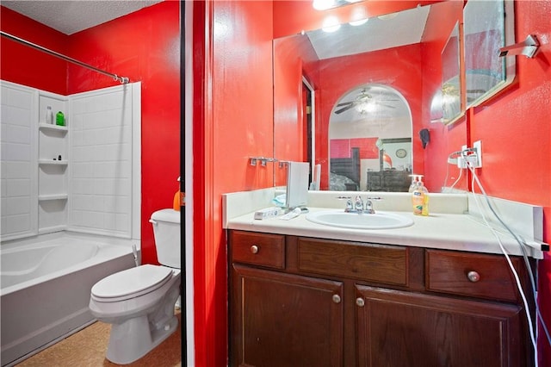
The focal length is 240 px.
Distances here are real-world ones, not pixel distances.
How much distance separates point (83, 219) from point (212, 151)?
1.95m

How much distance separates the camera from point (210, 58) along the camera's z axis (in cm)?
113

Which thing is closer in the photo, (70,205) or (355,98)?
(355,98)

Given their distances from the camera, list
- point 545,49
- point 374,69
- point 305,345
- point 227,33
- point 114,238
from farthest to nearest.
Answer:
point 114,238
point 374,69
point 227,33
point 305,345
point 545,49

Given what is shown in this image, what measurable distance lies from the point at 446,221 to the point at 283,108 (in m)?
1.27

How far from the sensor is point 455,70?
137 centimetres

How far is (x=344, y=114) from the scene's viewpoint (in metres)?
1.64

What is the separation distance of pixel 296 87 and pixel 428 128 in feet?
3.08

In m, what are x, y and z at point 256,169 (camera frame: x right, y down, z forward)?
(-0.12, -0.09, 1.57)

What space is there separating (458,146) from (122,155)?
2.49 metres

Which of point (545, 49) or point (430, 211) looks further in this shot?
point (430, 211)

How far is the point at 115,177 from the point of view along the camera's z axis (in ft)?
7.02

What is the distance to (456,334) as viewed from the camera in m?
0.84

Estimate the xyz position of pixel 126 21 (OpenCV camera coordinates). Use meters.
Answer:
(-1.30, -1.41, 2.11)

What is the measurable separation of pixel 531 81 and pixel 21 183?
3.27 meters

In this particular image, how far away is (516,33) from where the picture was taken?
0.88 metres

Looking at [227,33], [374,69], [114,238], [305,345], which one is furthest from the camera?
[114,238]

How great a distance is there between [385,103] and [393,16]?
530 mm

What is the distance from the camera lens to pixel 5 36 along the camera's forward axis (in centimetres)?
159

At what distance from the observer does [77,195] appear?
2318 millimetres

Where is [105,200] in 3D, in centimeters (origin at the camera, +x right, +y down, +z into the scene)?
(-154, 15, 219)

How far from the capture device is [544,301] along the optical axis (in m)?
0.75

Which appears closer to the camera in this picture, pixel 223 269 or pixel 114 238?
pixel 223 269
